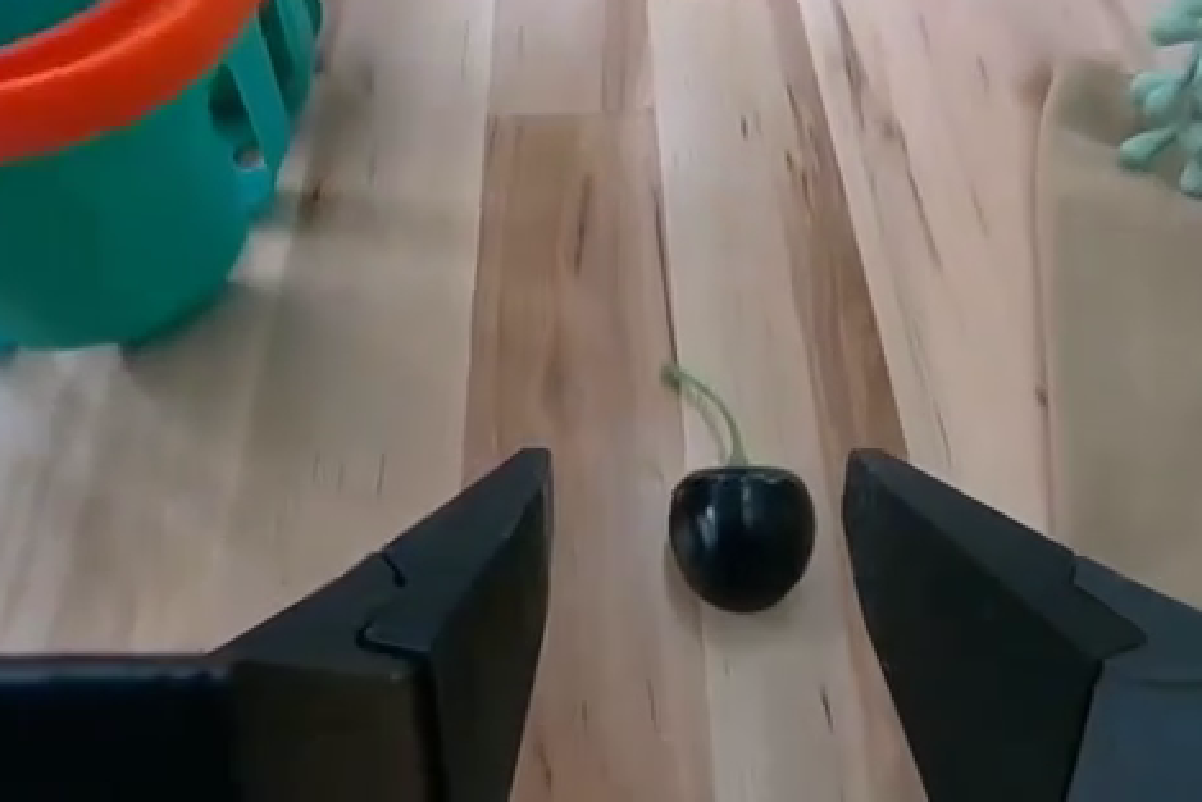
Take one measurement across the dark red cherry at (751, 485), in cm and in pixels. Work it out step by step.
True size ≈ 2.2 cm
Opposite edges: (672, 489), (803, 483)
Size in pixels = √((803 - 672)² + (489 - 483)²) = 131 px
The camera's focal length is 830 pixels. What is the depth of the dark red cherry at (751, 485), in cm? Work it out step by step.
Distance from the camera = focal length × true size / size in pixels = 830 × 2.2 / 131 = 13.9 cm
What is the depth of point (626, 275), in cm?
18.8
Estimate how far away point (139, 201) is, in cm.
14.2
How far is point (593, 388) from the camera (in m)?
0.173
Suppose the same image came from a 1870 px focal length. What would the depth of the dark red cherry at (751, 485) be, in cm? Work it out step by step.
Distance from the camera = focal length × true size / size in pixels = 1870 × 2.2 / 131 = 31.4 cm
